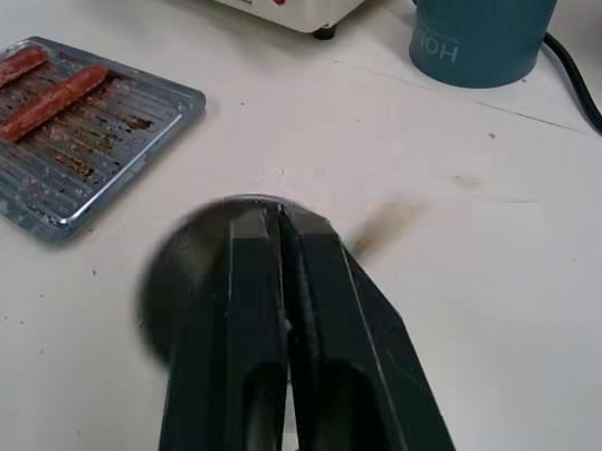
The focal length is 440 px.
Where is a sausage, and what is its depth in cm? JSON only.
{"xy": [71, 90], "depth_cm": 32.9}
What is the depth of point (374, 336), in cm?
6.1
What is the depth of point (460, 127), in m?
0.281
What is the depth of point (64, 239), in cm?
26.4
